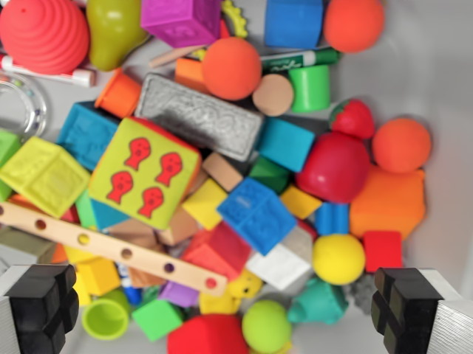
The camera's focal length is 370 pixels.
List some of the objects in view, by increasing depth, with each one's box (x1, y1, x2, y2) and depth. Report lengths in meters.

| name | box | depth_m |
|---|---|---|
| purple cube | [141, 0, 221, 48] | 0.341 |
| orange ball | [203, 37, 262, 100] | 0.352 |
| orange ball | [324, 0, 385, 53] | 0.363 |
| blue toy block | [265, 0, 324, 49] | 0.367 |
| blue toy block | [217, 178, 296, 255] | 0.375 |
| silver metallic block | [135, 74, 262, 162] | 0.379 |
| red toy apple | [296, 132, 370, 204] | 0.388 |
| blue toy block | [57, 102, 118, 170] | 0.388 |
| lime green cup | [288, 65, 330, 113] | 0.392 |
| blue toy block | [258, 117, 316, 172] | 0.401 |
| orange ball | [372, 118, 432, 173] | 0.404 |
| blue toy block | [90, 199, 129, 230] | 0.404 |
| green marker | [261, 47, 341, 73] | 0.405 |
| red toy apple | [330, 99, 375, 139] | 0.405 |
| wooden strip with holes | [0, 202, 227, 296] | 0.420 |
| yellow ball | [313, 235, 366, 285] | 0.430 |
| blue toy block | [315, 202, 349, 236] | 0.435 |
| purple cube | [158, 281, 199, 308] | 0.436 |
| blue toy block | [287, 278, 348, 324] | 0.450 |
| lime green cup | [82, 290, 130, 341] | 0.487 |

